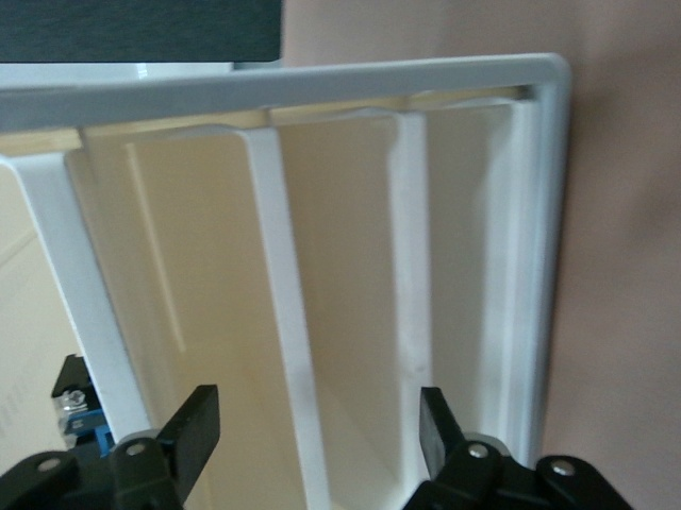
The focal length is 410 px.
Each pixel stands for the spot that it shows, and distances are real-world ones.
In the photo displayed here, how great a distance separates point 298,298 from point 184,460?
0.261 ft

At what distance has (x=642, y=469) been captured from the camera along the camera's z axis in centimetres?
21.2

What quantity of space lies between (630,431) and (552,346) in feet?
0.18

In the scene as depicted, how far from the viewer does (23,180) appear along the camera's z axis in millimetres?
119

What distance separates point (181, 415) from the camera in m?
0.13

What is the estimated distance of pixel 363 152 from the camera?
20.2 centimetres

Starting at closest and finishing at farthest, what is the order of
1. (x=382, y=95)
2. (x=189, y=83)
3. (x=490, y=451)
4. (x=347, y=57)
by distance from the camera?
(x=490, y=451)
(x=189, y=83)
(x=382, y=95)
(x=347, y=57)

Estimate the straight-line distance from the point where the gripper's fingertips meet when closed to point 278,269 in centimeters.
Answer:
6.2

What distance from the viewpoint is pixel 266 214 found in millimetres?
167

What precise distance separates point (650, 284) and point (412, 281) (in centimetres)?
11.0

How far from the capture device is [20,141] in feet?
0.40

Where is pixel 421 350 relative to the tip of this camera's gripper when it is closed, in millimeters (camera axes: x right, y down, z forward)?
(52, -14, 55)

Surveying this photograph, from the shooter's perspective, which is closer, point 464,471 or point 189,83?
point 464,471

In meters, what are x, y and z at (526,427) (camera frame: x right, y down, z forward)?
(0.117, 0.108, 0.262)

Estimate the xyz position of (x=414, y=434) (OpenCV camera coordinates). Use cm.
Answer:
(4.2, 10.3, 24.3)

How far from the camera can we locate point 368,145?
197 mm

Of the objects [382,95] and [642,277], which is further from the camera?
[642,277]

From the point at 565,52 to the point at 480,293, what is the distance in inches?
5.67

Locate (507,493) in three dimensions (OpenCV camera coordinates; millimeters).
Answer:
(40, 58, 100)

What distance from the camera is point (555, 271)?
236 mm

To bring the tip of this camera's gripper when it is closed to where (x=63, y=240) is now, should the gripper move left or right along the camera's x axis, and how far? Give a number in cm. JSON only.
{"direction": "left", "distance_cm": 7.7}

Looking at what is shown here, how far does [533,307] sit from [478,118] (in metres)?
0.11

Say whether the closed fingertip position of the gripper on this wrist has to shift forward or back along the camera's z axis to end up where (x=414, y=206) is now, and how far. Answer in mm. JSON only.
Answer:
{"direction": "forward", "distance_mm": 30}

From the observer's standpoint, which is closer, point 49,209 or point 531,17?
point 49,209

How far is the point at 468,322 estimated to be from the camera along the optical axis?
0.28m

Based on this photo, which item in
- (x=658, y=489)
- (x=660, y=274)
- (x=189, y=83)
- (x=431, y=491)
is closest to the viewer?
(x=431, y=491)

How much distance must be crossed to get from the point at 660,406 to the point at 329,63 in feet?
1.39
